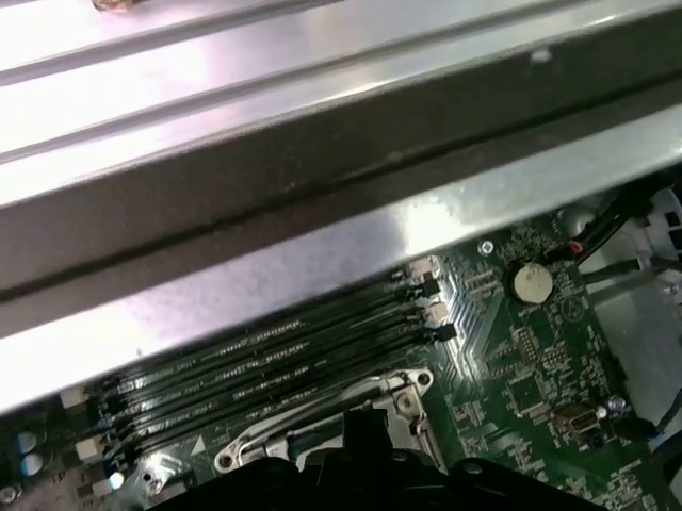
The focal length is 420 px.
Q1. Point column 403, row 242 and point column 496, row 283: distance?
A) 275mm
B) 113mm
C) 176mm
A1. C

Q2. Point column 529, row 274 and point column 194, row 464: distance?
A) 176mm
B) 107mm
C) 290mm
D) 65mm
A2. A

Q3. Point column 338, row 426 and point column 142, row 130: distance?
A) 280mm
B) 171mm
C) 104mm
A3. B

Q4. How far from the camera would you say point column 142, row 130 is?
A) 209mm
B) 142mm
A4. A

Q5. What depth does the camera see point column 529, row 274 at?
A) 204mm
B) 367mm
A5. A

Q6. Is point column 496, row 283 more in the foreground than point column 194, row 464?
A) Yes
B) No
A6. B

